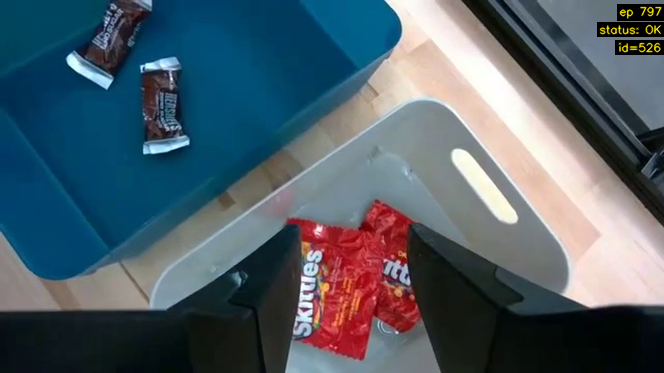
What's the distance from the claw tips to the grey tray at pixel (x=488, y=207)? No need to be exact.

14 cm.

